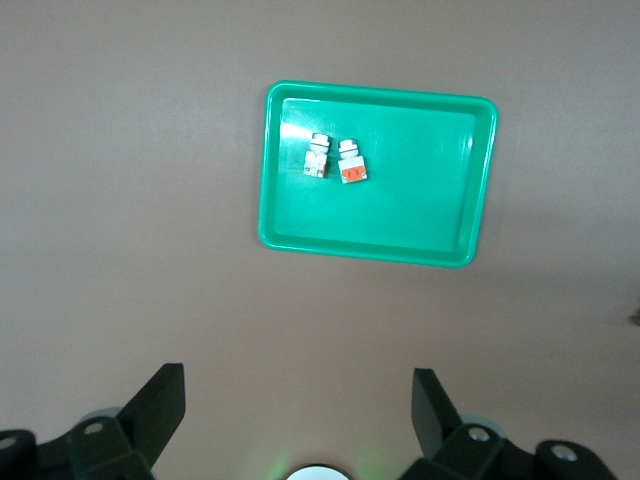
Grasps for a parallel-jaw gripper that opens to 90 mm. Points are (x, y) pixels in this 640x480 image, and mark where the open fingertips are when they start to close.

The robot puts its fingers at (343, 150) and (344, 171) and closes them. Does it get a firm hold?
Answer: No

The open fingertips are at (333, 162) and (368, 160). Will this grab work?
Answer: Yes

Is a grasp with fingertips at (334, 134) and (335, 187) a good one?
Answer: No

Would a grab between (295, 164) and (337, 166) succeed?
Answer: Yes

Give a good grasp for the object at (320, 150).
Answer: [[301, 152], [334, 158]]

